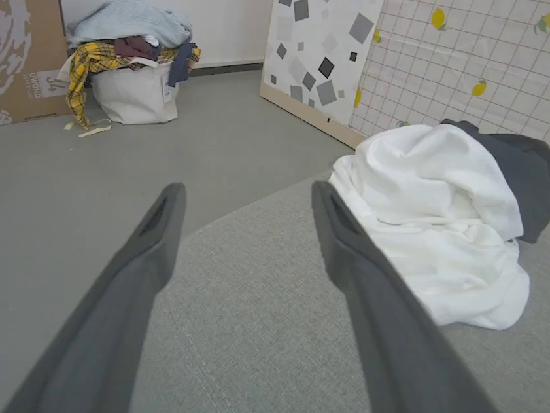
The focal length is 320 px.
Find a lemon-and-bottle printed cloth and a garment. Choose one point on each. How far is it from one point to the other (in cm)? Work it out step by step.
Lemon-and-bottle printed cloth: at (96, 59), depth ≈ 110.5 cm
Garment: at (418, 183), depth ≈ 31.1 cm
Difference in the image plane ≈ 76.2 cm
Depth difference = 110.5 - 31.1 = 79.4 cm
Total distance = √(difference in the image plane² + depth difference²) = √(76.2² + 79.4²) = 110.0 cm
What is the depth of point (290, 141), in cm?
133.5
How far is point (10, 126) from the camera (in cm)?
128.5
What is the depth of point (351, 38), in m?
1.167
